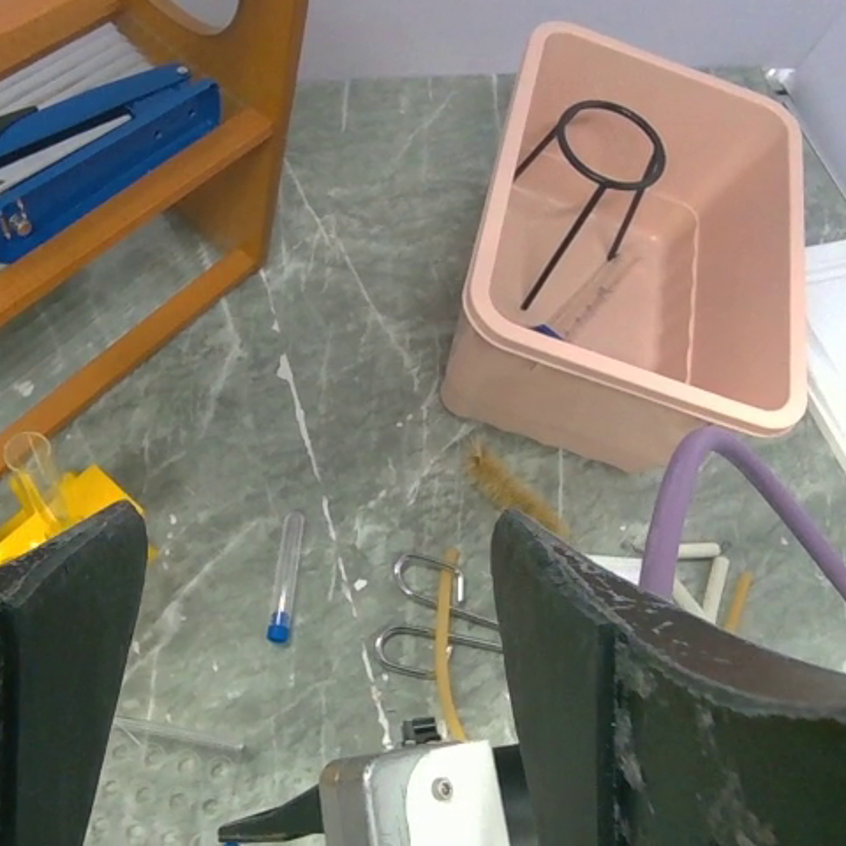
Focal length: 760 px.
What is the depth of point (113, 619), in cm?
12.6
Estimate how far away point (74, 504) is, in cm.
39.5
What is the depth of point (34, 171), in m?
0.371
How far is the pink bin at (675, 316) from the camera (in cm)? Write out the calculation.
Real span: about 29.5 cm
Opposite edges: (606, 461), (702, 75)
Apparent span = sqrt((702 - 606)^2 + (461 - 75)^2) = 398 px
Depth = focal length * real span / apparent span = 760 * 29.5 / 398 = 56.3 cm
